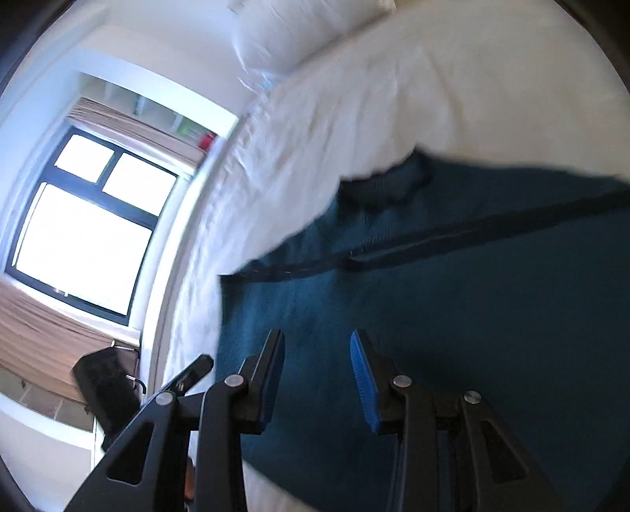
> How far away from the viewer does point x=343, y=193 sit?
Roughly 23.6 cm.
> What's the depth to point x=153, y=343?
Roughly 111.9 cm.
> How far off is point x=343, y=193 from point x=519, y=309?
Roughly 19.1 cm.
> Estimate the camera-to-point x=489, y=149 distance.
Roughly 14.0 cm.
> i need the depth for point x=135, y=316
Roughly 168.8 cm.
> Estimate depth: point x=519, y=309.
Roughly 9.8 cm.
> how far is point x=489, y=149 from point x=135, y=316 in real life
Roughly 236.3 cm.
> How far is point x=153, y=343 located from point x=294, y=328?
Roughly 131.6 cm.
